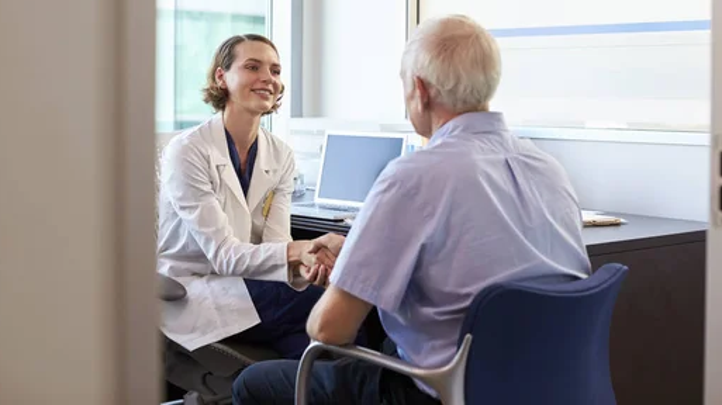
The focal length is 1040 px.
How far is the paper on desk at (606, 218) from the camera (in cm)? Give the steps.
Endpoints: (582, 221), (627, 221)
Actual size ≈ 14.7 cm
Size in the image = 627 - 582 = 45 px
Distance from the camera = focal length × actual size / size in the image = 1040 × 14.7 / 45 = 339.7 cm
